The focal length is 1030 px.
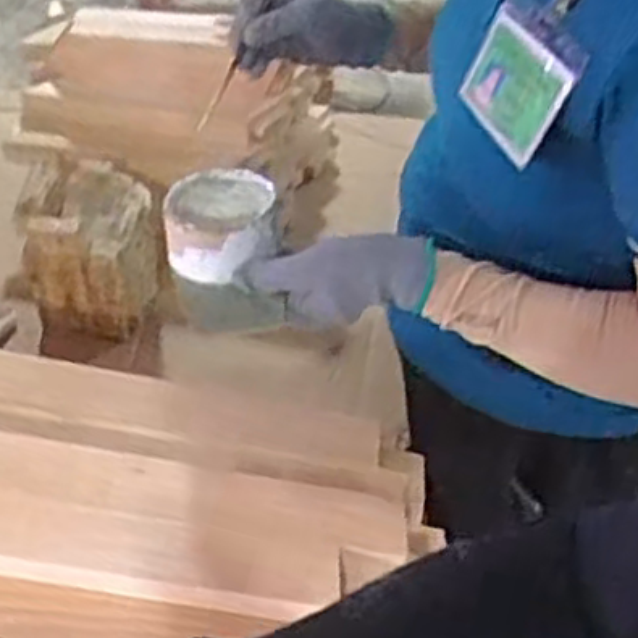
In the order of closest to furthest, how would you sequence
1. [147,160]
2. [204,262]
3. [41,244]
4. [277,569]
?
[277,569] → [204,262] → [41,244] → [147,160]

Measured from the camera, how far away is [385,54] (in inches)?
39.04

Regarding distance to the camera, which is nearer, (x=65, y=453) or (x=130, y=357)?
(x=65, y=453)

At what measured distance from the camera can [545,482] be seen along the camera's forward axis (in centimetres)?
86.5

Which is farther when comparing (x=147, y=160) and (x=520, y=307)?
(x=147, y=160)

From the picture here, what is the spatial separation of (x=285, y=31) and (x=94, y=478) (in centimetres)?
43.4

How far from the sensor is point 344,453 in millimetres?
780

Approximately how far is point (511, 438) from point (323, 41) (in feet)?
1.264

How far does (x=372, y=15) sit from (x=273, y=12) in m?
0.095

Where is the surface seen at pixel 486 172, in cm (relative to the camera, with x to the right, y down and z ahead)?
(11.6, -10.2, 74.4)

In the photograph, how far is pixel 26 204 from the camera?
98.7cm

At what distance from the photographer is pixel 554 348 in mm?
707

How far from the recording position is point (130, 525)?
26.91 inches

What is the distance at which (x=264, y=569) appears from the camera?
2.183 ft

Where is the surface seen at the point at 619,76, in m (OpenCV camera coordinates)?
(0.178, -0.144, 0.650)

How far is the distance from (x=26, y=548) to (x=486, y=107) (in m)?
0.429

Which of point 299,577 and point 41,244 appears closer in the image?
point 299,577

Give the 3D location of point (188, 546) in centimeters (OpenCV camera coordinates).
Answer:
(-8.7, 15.1, 67.5)

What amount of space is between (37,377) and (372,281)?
28.8 cm

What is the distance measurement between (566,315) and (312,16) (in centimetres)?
38.0

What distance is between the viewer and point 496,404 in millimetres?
825

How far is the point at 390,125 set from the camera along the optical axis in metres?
1.336

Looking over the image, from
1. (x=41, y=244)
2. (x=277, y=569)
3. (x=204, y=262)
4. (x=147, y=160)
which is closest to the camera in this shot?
(x=277, y=569)
